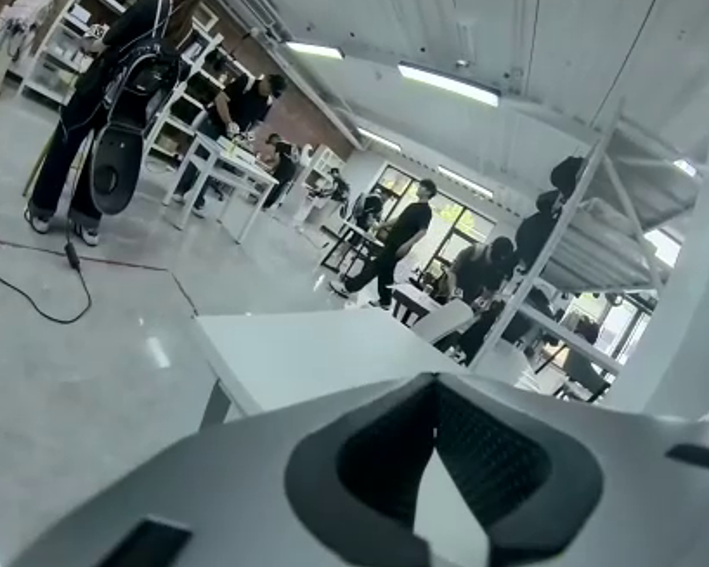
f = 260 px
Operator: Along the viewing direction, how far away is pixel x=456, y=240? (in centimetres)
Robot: 400.1
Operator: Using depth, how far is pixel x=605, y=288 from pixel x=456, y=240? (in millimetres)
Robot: 2973
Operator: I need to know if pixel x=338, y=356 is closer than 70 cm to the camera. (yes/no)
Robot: Yes.
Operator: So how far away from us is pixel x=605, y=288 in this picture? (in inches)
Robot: 44.8
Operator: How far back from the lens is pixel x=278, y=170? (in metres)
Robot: 4.033
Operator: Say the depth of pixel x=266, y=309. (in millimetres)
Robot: 2092
